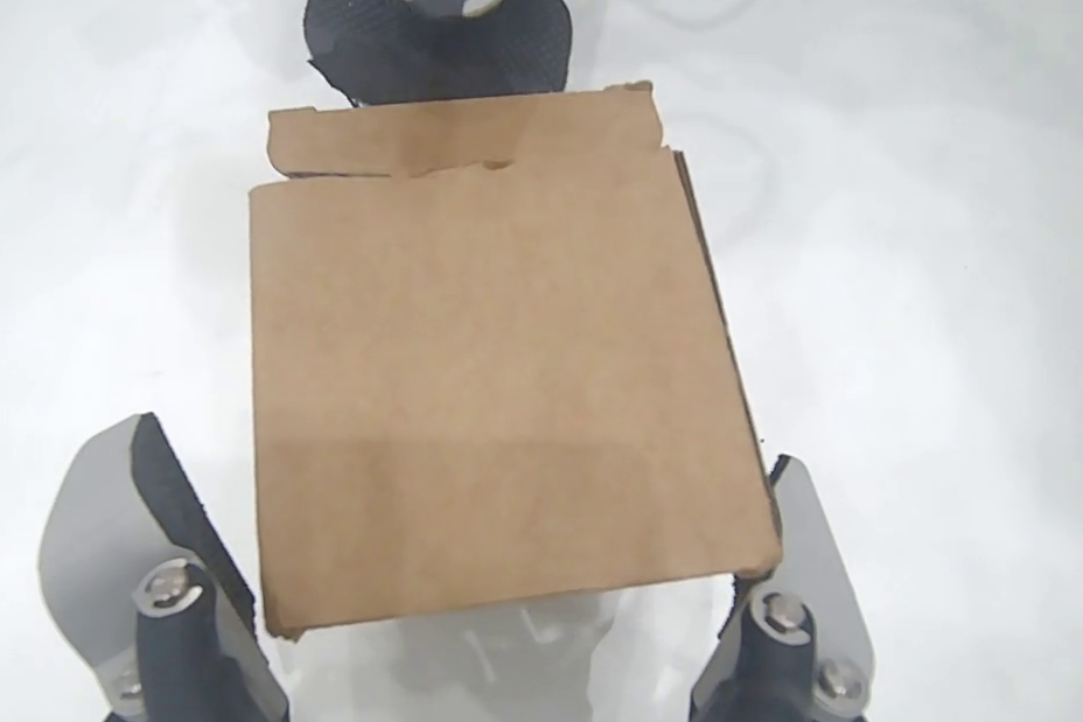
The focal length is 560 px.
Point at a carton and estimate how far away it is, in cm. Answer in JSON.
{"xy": [498, 372], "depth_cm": 9.5}
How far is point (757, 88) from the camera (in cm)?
21.2
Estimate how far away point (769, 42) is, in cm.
21.9
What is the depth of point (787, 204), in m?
0.20
